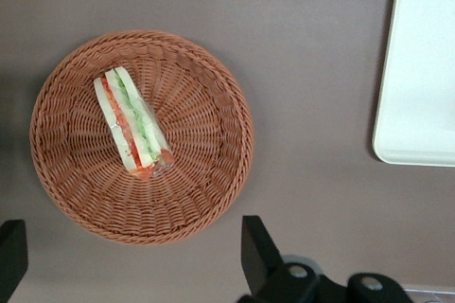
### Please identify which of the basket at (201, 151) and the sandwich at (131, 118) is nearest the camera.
Going with the sandwich.

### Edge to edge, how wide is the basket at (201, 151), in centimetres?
Maybe 29.1 centimetres.

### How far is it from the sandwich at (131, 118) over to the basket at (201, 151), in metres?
approx 0.138 metres

